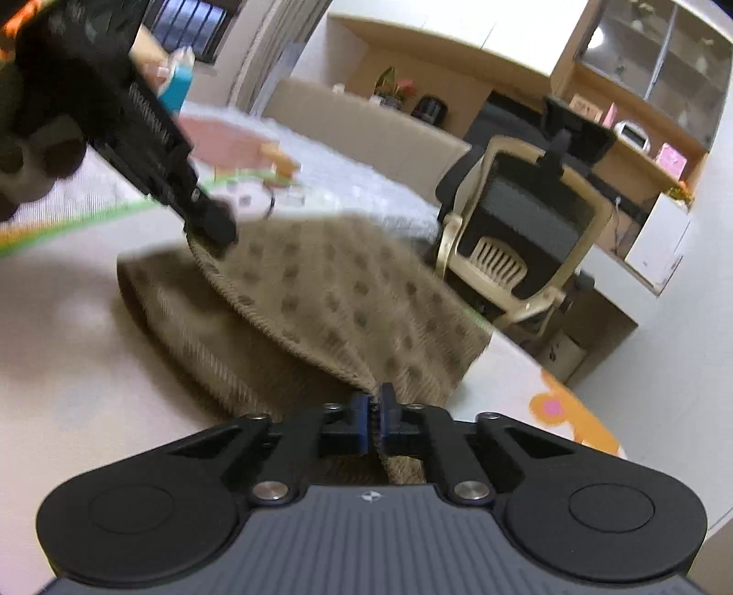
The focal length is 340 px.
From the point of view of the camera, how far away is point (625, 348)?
1.155 m

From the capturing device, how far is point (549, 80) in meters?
1.137

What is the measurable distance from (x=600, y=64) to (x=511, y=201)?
1.299 metres

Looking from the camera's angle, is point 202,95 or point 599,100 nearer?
point 599,100

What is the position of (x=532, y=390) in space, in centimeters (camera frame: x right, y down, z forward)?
(16.8, 8.3, 32.4)

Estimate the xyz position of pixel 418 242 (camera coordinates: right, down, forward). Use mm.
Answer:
(139, -209, 1020)

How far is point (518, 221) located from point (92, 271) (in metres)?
1.101

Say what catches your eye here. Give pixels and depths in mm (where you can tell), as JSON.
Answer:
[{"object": "table", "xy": [68, 343]}, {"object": "desk", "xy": [615, 286], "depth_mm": 1155}]

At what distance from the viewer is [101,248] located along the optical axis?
0.679 feet

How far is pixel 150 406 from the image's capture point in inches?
5.46

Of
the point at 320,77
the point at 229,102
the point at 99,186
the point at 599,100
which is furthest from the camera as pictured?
the point at 229,102

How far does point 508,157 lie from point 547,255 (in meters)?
0.337

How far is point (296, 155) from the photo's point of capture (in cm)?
99.0

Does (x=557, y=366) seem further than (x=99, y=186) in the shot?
Yes

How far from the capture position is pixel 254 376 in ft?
0.498

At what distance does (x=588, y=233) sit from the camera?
0.854 meters

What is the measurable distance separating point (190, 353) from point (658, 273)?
1.672 meters

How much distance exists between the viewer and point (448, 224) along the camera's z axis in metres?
1.129
